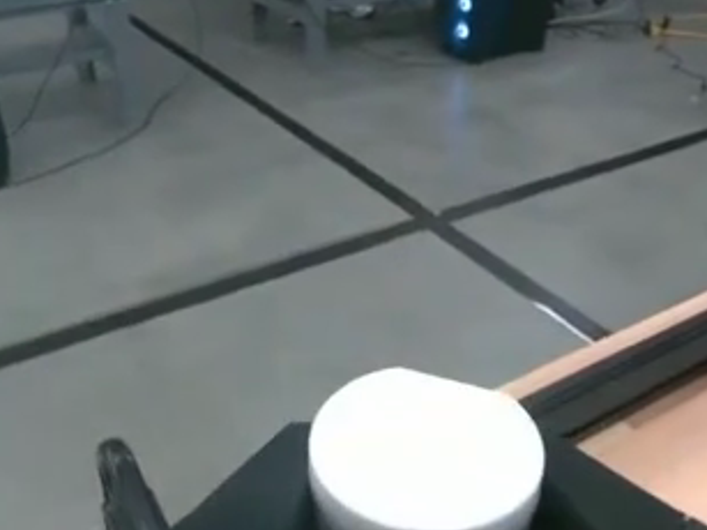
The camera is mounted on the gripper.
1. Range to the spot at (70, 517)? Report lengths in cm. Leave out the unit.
133.4
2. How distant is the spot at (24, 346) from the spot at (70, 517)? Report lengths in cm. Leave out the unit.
56.4
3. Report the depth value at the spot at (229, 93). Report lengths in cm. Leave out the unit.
317.6
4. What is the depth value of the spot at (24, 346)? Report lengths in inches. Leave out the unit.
69.1
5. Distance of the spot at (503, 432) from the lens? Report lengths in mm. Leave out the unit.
85
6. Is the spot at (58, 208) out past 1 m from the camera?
Yep
